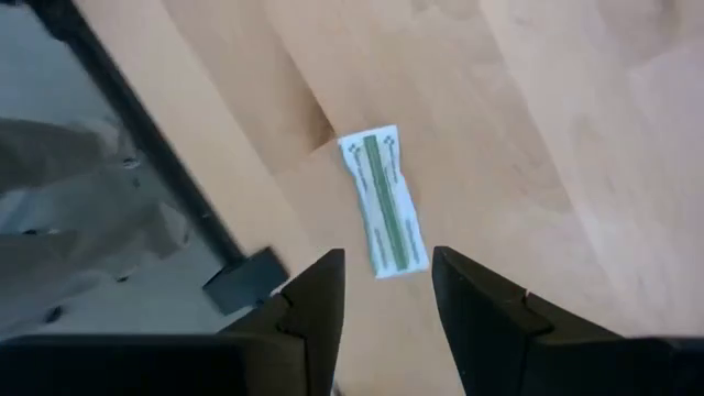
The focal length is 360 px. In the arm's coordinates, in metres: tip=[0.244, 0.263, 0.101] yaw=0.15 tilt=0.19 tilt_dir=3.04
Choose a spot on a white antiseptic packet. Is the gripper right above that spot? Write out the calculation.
White antiseptic packet: at (370, 147)
Spot straight below the gripper: (405, 181)
Gap right in the picture ≈ -0.021 m
Gap up in the picture ≈ 0.018 m
Picture right, in the arm's axes = (cos(yaw), sin(yaw)) = (cos(0.15), sin(0.15)) = (0.989, 0.149)
Picture up, in the arm's axes = (-sin(yaw), cos(yaw)) = (-0.149, 0.989)
Move = gap right × picture right + gap up × picture up = -0.021 × (0.989, 0.149) + 0.018 × (-0.149, 0.989) = (-0.023, 0.015) m
Goal = tip + move = (0.244, 0.263) + (-0.023, 0.015) = (0.221, 0.278) m
Distance to move = √((-0.023)² + 0.015²) = 0.027 m
Lined up (within 0.02 m)? 0.027 ≥ 0.02, so no
